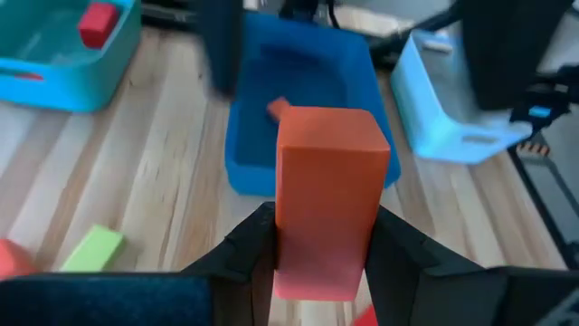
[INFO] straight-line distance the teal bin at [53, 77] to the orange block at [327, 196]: 0.323 m
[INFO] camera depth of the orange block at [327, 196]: 0.082 m
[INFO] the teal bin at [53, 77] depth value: 0.278 m
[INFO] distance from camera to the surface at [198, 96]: 0.385 m
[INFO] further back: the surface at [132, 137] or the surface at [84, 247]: The surface at [132, 137]
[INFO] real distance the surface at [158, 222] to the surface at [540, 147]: 2.369 m
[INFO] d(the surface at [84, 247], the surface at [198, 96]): 0.218 m
